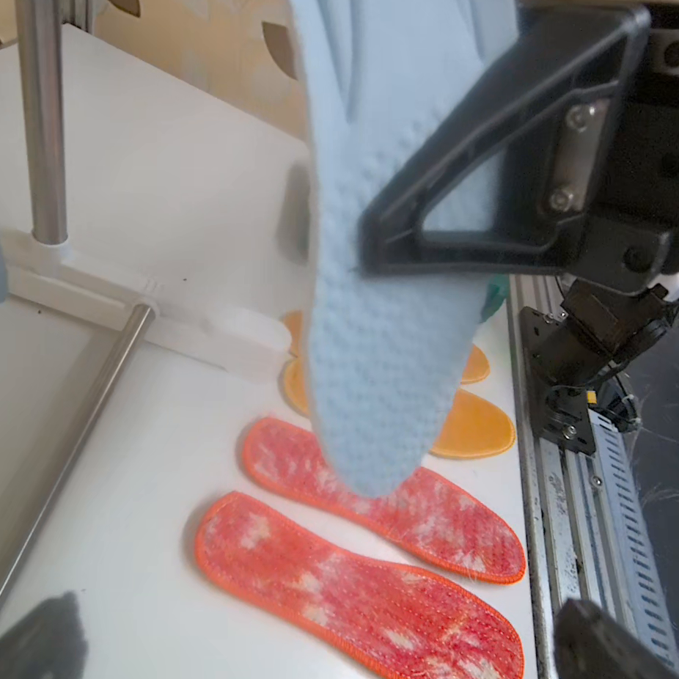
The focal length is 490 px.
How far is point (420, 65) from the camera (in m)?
0.12
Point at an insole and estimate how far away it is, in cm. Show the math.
Position in the image: (402, 618)
Edge pixels: (199, 527), (521, 678)
Size in pixels = sqrt((521 - 199)^2 + (678 - 527)^2) = 356 px
Real size: about 23.8 cm
Distance from the camera = focal length * real size / size in pixels = 490 * 23.8 / 356 = 32.8 cm
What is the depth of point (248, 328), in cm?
39.3
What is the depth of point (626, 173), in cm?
14.2
